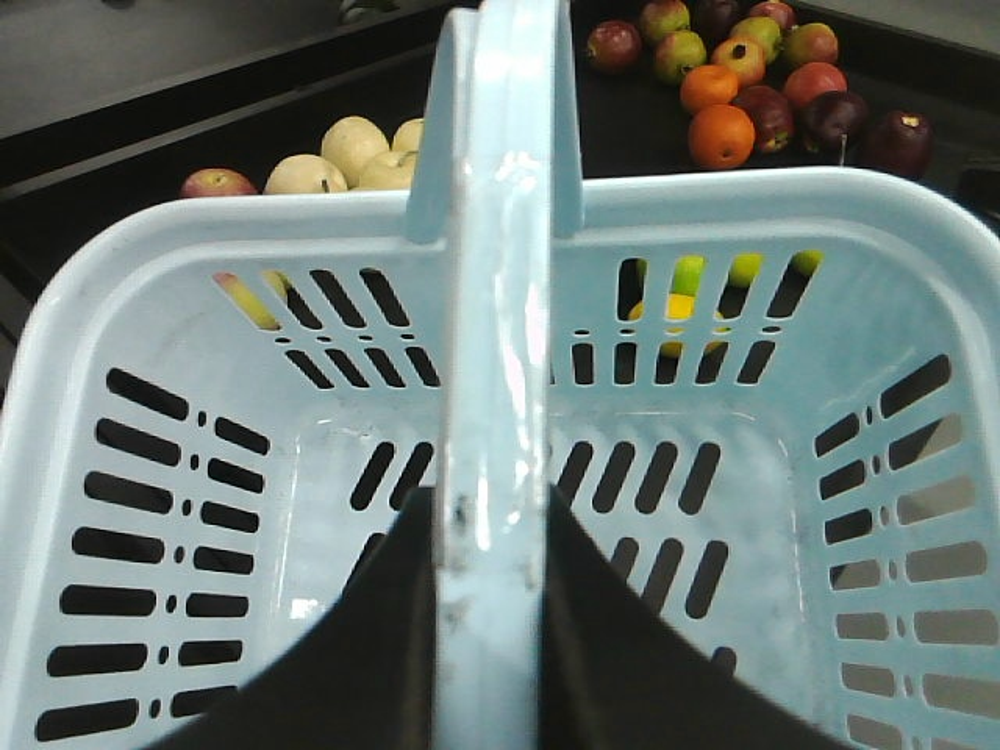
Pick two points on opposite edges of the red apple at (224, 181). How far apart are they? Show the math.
Physical size ≈ 6.0 cm
Opposite edges: (183, 183), (248, 180)
Apparent size = √((248 − 183)² + (183 − 180)²) = 65 px
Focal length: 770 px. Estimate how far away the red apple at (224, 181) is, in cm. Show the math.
Distance from the camera = focal length × physical size / apparent size = 770 × 6.0 / 65 = 71.1 cm
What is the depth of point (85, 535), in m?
0.237
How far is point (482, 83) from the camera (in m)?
0.113
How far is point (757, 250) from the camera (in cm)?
22.6
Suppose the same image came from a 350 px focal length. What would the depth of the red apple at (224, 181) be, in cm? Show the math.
Distance from the camera = focal length × physical size / apparent size = 350 × 6.0 / 65 = 32.3 cm
